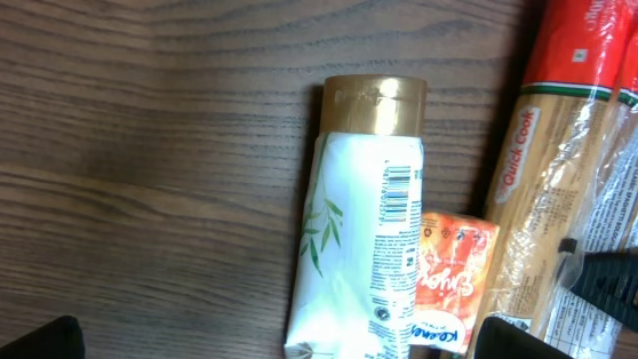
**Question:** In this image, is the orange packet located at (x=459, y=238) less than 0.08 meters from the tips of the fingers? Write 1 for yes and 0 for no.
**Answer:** 0

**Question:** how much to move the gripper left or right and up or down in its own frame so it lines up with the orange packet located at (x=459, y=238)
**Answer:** 0.097 meters right and 0.027 meters down

